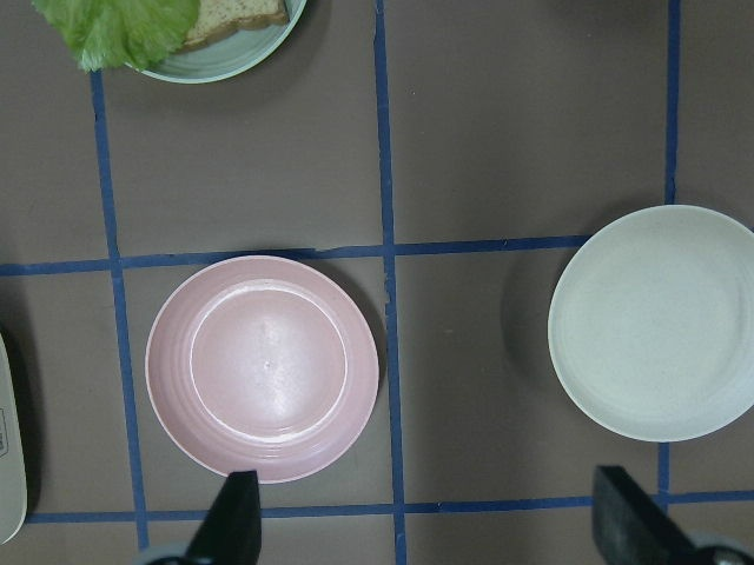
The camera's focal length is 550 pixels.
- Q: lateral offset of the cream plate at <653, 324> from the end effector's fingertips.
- right 22.3 cm
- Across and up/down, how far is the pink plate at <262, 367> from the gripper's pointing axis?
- left 12.2 cm, down 5.6 cm
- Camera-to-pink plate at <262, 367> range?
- 49.6 cm
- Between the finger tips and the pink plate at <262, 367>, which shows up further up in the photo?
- the pink plate at <262, 367>
